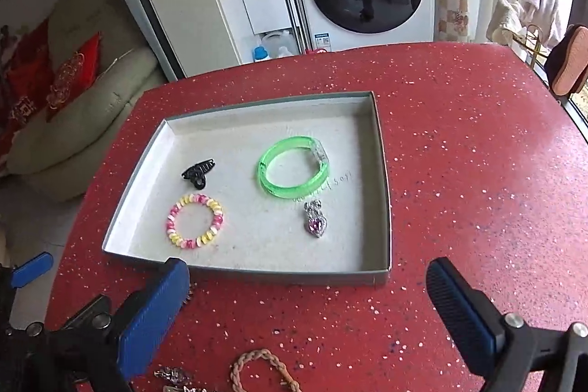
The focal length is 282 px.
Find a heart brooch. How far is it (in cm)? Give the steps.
Pixel: (315, 218)
Edge pixels: (308, 202), (319, 237)
Span in the image = √((319 - 308)² + (237 - 202)²) = 37 px
Physical span ≈ 3.4 cm
Depth = focal length × physical span / span in the image = 282 × 3.4 / 37 = 25.9 cm
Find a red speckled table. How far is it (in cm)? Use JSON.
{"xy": [474, 189], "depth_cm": 24.7}
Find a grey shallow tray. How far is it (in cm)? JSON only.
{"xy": [245, 272], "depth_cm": 20.5}
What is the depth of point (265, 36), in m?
1.246
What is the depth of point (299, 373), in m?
0.182
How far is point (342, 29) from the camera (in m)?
1.151
